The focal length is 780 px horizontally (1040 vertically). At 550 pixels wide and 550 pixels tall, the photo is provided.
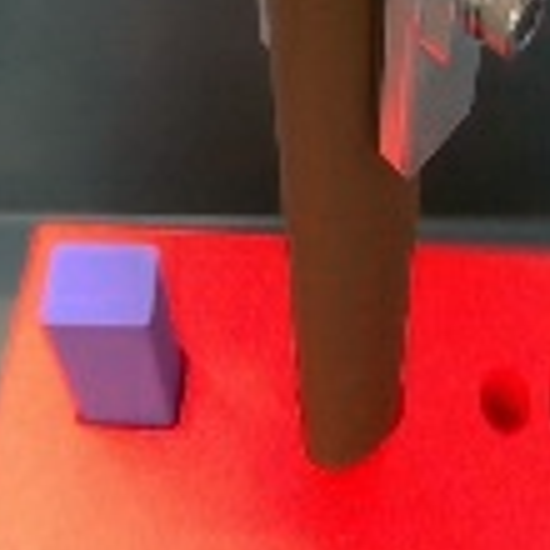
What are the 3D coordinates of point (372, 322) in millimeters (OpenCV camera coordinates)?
(24, 9, 193)

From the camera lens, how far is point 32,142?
1.133 feet

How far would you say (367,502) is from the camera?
255 mm

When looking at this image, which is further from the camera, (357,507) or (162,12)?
(162,12)

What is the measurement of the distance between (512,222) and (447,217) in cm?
3.1

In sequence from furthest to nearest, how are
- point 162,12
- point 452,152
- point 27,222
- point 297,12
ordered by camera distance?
point 27,222 → point 452,152 → point 162,12 → point 297,12

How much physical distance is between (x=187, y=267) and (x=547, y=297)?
13.4 cm

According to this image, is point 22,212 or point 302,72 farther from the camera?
point 22,212

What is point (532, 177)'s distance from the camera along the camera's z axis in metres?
0.347

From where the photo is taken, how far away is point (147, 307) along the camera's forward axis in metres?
0.229

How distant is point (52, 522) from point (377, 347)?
120 millimetres

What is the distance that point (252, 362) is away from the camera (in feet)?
0.909

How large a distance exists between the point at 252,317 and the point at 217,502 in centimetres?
5.3

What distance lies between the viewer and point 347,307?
187mm

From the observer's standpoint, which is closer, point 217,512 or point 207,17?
point 217,512

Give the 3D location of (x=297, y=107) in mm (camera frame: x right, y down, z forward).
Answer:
(4, -23, 143)

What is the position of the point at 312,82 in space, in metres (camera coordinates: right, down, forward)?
(0.007, -0.026, 0.136)

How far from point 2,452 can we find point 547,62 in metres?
0.236

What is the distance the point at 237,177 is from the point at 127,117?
52 millimetres

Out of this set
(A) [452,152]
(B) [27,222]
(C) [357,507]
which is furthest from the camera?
(B) [27,222]

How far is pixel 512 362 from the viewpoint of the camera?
0.274 meters

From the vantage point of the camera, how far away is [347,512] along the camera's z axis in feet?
0.834

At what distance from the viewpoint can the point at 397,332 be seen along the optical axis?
205 mm
